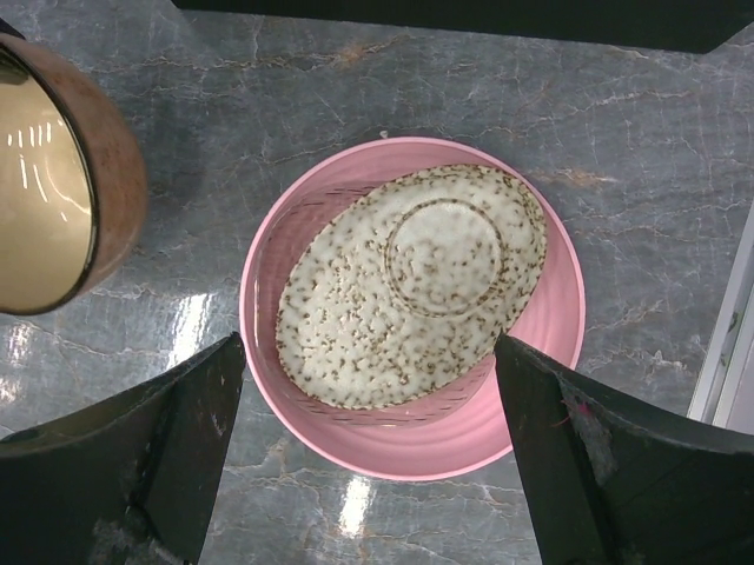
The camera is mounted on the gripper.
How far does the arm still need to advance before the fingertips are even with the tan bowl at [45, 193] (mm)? 131 mm
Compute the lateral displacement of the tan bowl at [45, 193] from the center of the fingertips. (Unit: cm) 18.7 cm to the left
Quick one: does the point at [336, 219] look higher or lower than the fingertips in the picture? higher
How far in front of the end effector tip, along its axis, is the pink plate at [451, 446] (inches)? 1.0 in
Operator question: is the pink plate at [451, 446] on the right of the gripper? yes
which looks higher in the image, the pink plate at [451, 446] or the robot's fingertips the robot's fingertips
